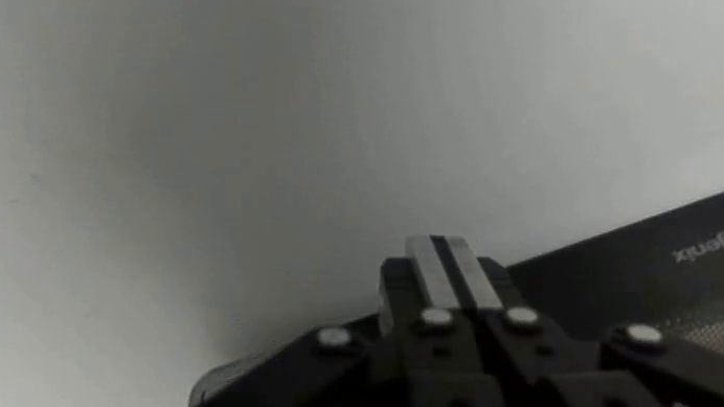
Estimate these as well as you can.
For the log: distance between pixel (501,230) and the lettering near (705,245)?
Answer:
8.4 centimeters
What depth does the camera see the lettering near (705,245) at?
Answer:
31.7 centimeters
Where along the depth axis is pixel (27,150), counting from the camera?
Answer:
30.3 centimeters
Which of pixel (590,136) and pixel (585,376) is at the greater distance from the camera?
Answer:
Pixel (590,136)
From the camera, how far is pixel (95,354)?
Answer:
38.4 centimeters
Quick check: how far is pixel (27,150) from pixel (208,304)?
Answer:
11.9 centimeters
Give the depth of pixel (208,304) relative to the camera.
Answer:
36.5 centimeters
